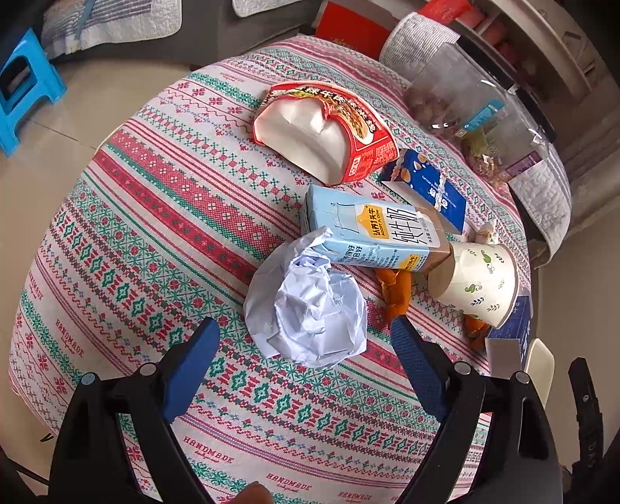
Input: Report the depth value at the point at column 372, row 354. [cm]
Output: 17.6 cm
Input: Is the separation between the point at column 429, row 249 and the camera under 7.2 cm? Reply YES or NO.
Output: NO
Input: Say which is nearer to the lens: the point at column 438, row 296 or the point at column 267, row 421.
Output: The point at column 267, row 421
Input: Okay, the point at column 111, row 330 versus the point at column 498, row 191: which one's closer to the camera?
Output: The point at column 111, row 330
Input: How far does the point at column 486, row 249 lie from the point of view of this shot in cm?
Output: 17.0 cm
